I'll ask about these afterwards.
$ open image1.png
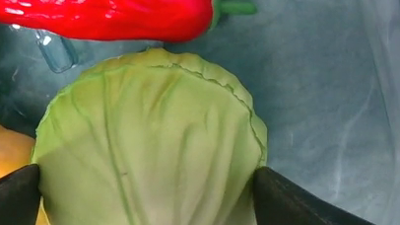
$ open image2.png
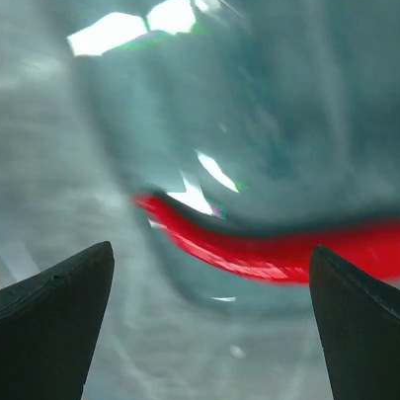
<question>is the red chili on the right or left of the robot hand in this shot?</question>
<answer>right</answer>
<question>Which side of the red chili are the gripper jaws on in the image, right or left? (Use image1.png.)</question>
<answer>right</answer>
